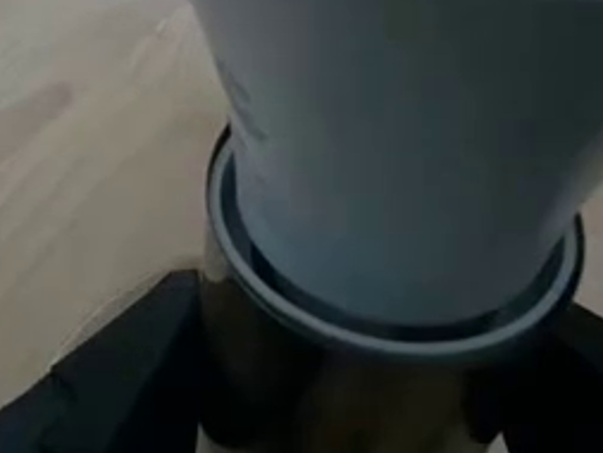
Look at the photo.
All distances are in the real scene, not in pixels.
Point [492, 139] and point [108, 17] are 19.5 cm apart.
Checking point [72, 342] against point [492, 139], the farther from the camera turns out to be point [72, 342].
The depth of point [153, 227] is 17.2 cm.
